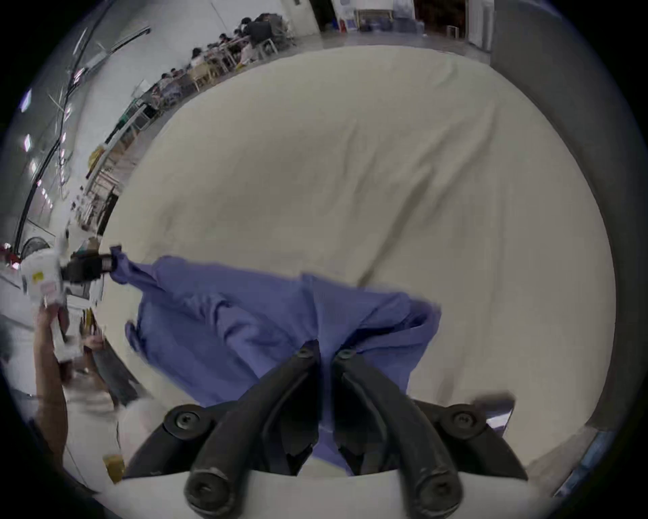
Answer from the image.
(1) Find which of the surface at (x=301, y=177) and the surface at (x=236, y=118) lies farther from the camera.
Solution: the surface at (x=236, y=118)
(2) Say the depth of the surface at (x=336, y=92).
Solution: 35.1 cm
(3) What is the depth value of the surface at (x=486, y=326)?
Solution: 15.9 cm
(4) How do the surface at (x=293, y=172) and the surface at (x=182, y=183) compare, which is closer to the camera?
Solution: the surface at (x=293, y=172)
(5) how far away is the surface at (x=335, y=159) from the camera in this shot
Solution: 27.1 cm
